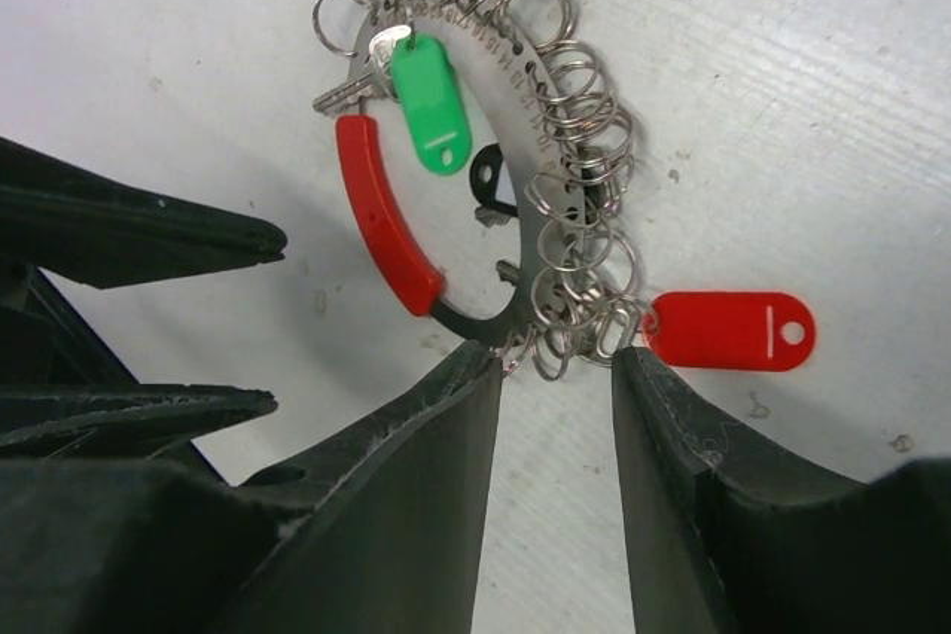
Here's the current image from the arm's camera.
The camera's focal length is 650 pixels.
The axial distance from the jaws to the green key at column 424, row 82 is 11.3 centimetres.
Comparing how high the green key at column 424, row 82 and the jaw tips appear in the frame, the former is higher.
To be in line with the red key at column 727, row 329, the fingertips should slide 4.9 centimetres right.
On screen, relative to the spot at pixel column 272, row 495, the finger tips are higher.
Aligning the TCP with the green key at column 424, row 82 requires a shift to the left.
